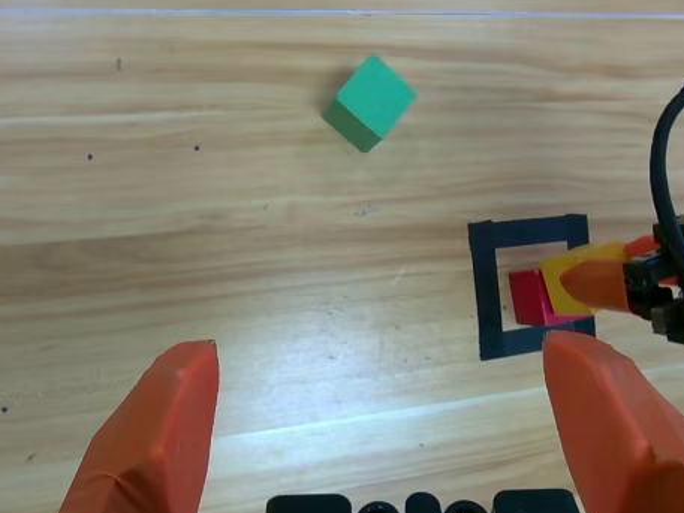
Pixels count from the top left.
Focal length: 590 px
* **nearer the camera, the teal-green cube @ (373, 100) or the tape rectangle:** teal-green cube
* **the teal-green cube @ (373, 100) width (real) (centimetres):** 5.4
* **distance the yellow cube @ (556, 284) to the tape rectangle @ (488, 289) (centimetres):** 5.7
* **depth reading for the yellow cube @ (556, 284) (centimetres):** 39.6
